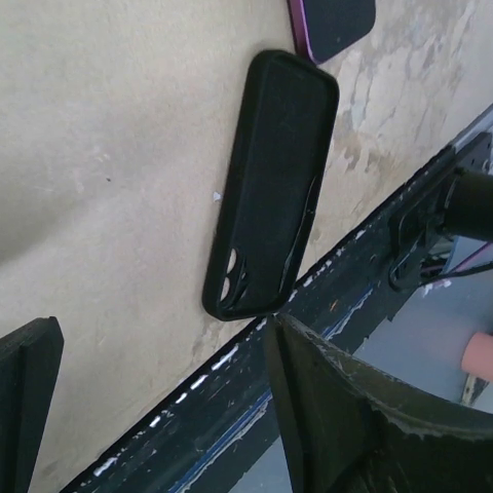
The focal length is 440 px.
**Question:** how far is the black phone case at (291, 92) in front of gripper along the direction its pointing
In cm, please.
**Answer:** about 15.2 cm

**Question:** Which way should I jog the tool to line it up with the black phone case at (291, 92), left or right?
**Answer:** right

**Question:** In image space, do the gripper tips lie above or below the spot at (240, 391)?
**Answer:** above

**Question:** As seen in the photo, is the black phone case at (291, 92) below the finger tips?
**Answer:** no

